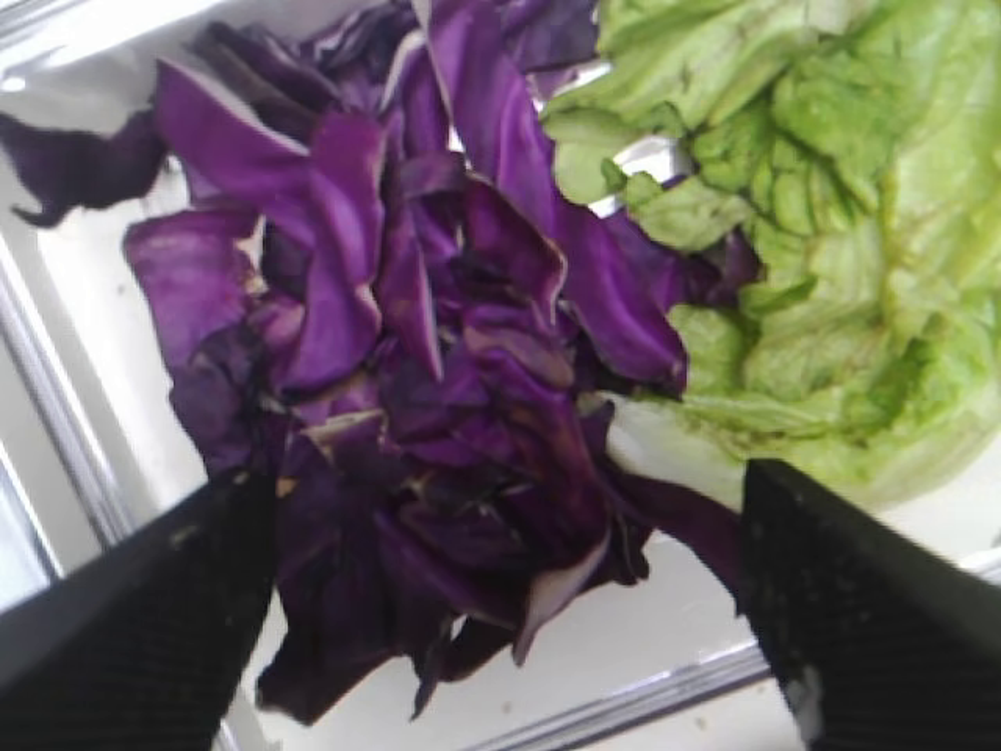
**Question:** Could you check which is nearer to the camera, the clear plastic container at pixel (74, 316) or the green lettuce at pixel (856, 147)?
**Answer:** The green lettuce

